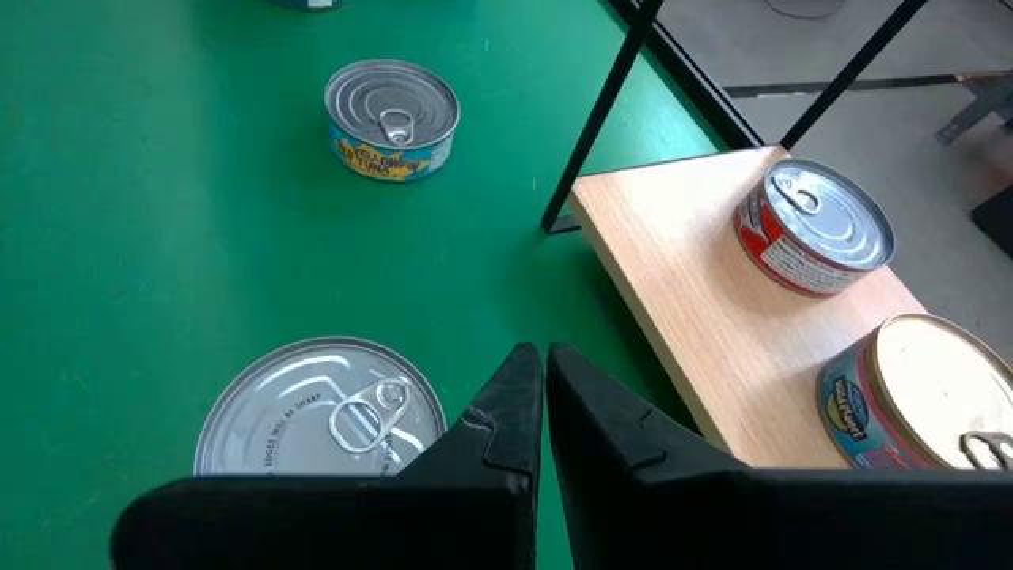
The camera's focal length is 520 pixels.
I'd like to know the width of the silver-lidded tin seen at <814, 228>.
Options: 1.0 centimetres | 7.6 centimetres | 3.8 centimetres | 1.9 centimetres
Answer: 7.6 centimetres
From the camera's point of view, which is nearer: the silver-lidded tin seen at <814, 228> or the can seen at <328, 410>?
Options: the can | the silver-lidded tin
Answer: the can
Q: distance between the silver-lidded tin seen at <814, 228> and the can seen at <328, 410>?
Options: 27.7 centimetres | 42.2 centimetres
Answer: 27.7 centimetres
